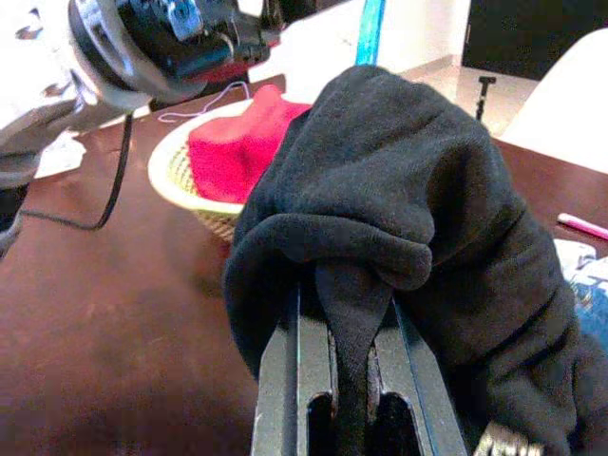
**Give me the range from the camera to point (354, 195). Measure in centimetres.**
7.4 centimetres

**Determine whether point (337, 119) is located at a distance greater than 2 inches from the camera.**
yes

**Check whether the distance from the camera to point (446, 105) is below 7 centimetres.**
no

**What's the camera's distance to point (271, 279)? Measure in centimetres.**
9.1 centimetres

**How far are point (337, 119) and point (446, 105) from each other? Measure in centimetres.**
2.7 centimetres

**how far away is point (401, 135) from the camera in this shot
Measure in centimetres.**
8.8 centimetres

